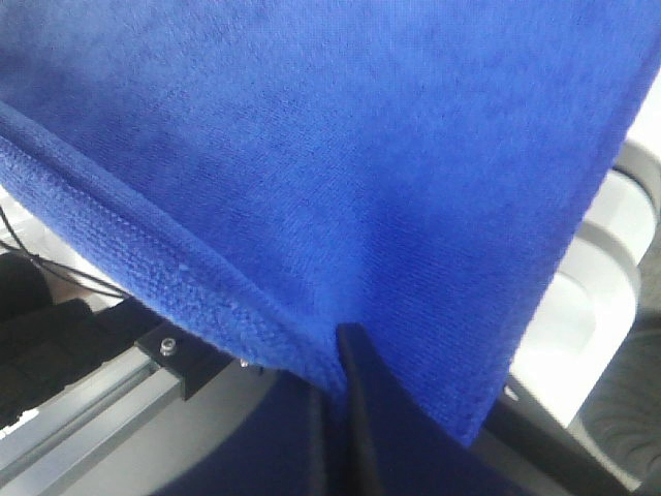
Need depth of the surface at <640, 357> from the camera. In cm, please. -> 102.6 cm.
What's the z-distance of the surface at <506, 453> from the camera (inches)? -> 12.1 in.
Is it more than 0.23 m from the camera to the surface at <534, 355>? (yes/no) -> Yes.
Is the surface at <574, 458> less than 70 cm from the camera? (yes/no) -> Yes.
